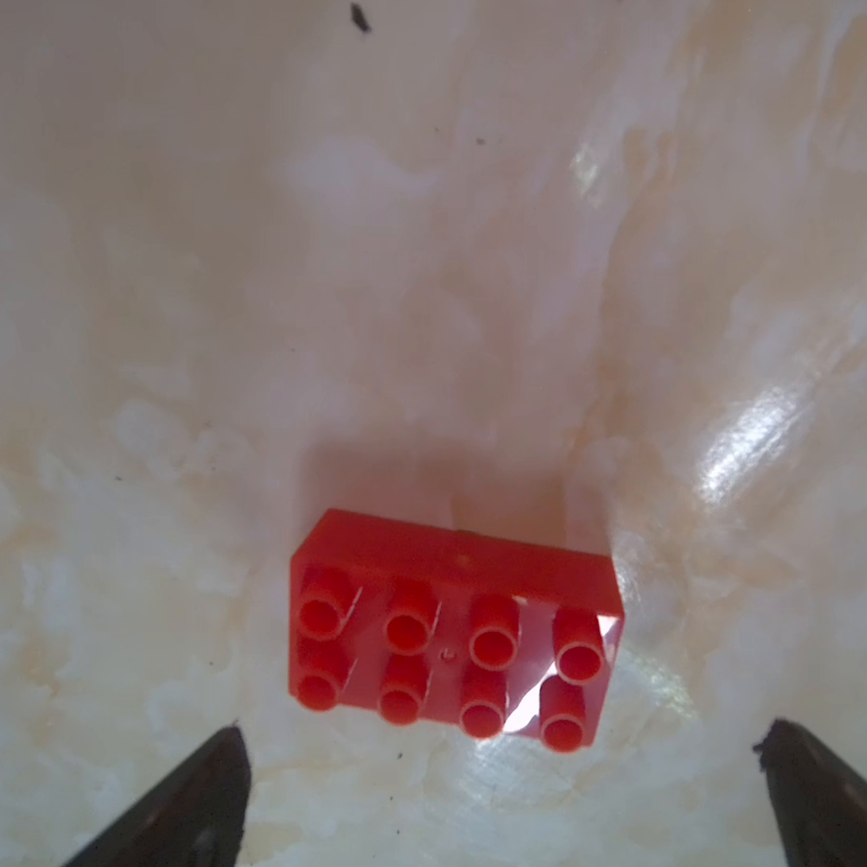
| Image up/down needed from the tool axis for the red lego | Up. |
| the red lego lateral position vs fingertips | Left: 0.01 metres. |
